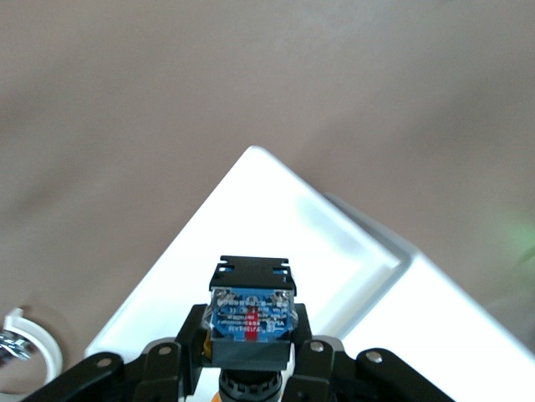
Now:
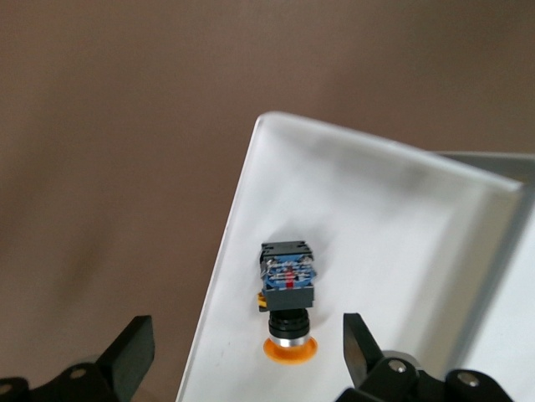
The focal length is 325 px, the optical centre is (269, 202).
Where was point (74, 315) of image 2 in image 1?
[30, 230]
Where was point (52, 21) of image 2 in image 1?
out of view
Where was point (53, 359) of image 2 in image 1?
out of view
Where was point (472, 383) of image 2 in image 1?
on the gripper
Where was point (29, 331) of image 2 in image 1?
out of view
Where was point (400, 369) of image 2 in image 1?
on the gripper
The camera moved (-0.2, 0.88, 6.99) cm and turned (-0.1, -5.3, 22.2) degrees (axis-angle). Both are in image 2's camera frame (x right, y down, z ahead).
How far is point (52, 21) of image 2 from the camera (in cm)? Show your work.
In image 1: out of view, so can't triangulate
Depth: about 38.7 cm
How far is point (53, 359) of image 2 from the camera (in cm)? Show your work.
In image 1: out of view, so can't triangulate
Depth: about 47.7 cm
